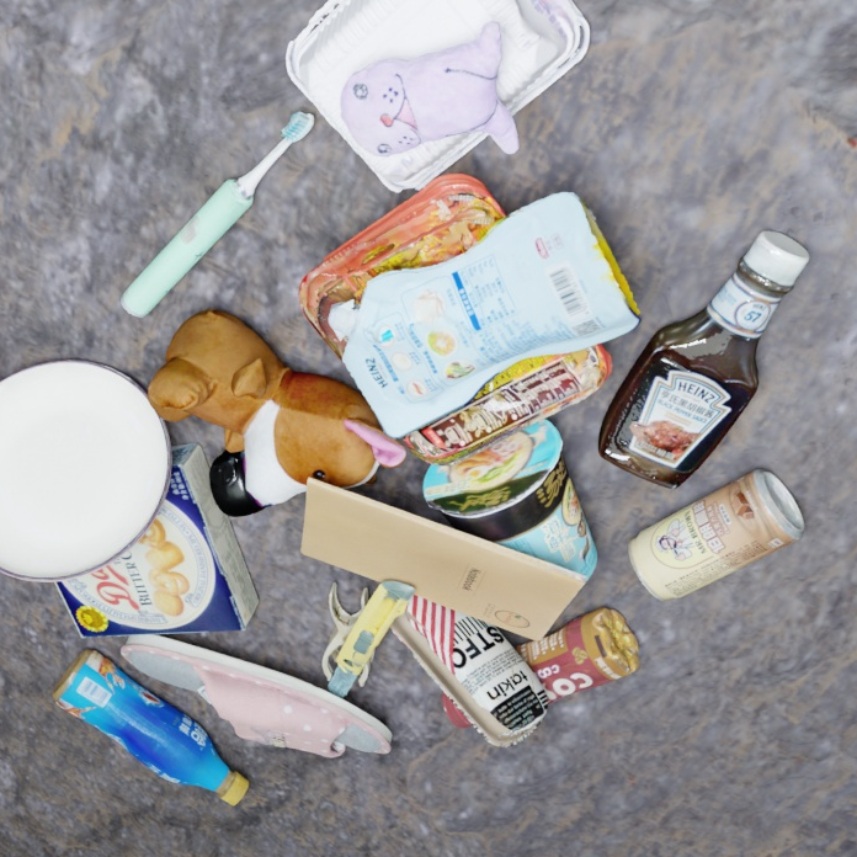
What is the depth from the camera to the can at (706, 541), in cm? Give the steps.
Opposite edges: (637, 575), (793, 496)
Physical span across the view ≈ 13.2 cm
Apparent span = sqrt((793 - 637)^2 + (575 - 496)^2) = 175 px
Focal length ≈ 1130 px
Distance = focal length * physical span / apparent span = 1130 * 13.2 / 175 = 85.2 cm
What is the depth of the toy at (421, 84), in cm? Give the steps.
Opposite edges: (340, 112), (511, 113)
Physical span across the view ≈ 10.5 cm
Apparent span = sqrt((511 - 340)^2 + (113 - 112)^2) = 171 px
Distance = focal length * physical span / apparent span = 1130 * 10.5 / 171 = 69.4 cm
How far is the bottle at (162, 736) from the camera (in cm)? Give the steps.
Opposite edges: (66, 671), (244, 793)
Physical span across the view ≈ 22.0 cm
Apparent span = sqrt((244 - 66)^2 + (793 - 671)^2) = 216 px
Distance = focal length * physical span / apparent span = 1130 * 22.0 / 216 = 115.1 cm
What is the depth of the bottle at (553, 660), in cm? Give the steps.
Opposite edges: (444, 710), (634, 634)
Physical span across the view ≈ 17.6 cm
Apparent span = sqrt((634 - 444)^2 + (710 - 634)^2) = 205 px
Distance = focal length * physical span / apparent span = 1130 * 17.6 / 205 = 97.0 cm
